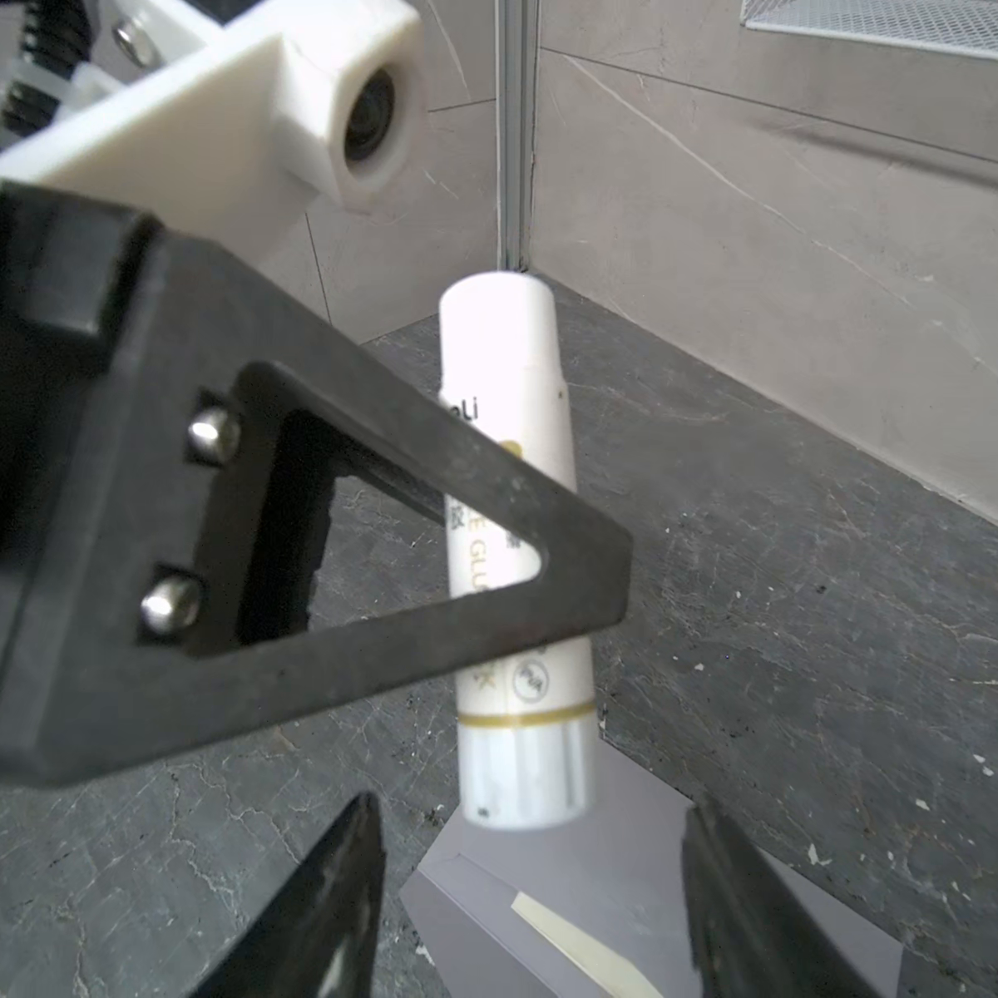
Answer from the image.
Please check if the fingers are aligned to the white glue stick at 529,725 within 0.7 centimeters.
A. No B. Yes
A
